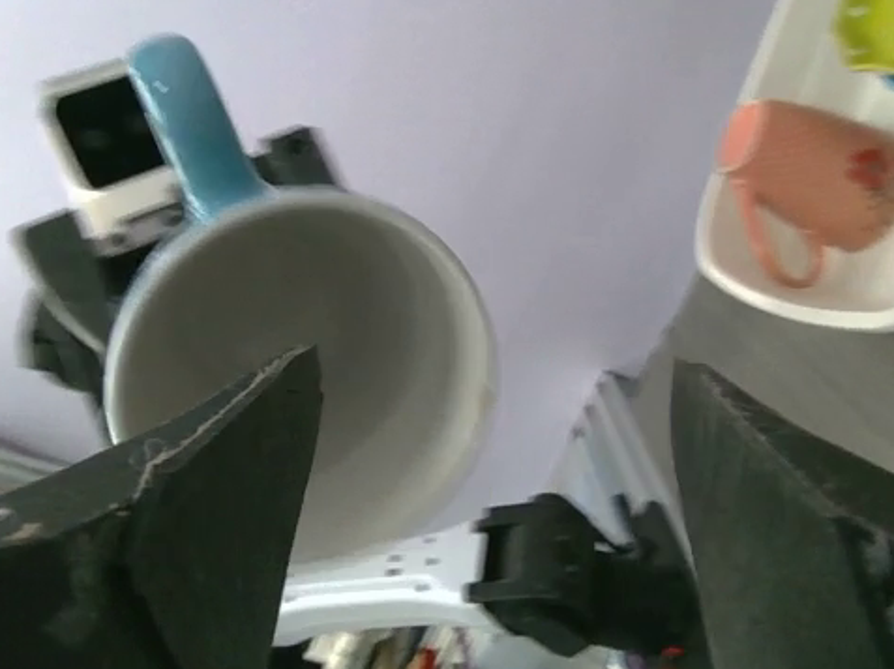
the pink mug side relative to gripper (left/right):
right
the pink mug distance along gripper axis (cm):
28.1
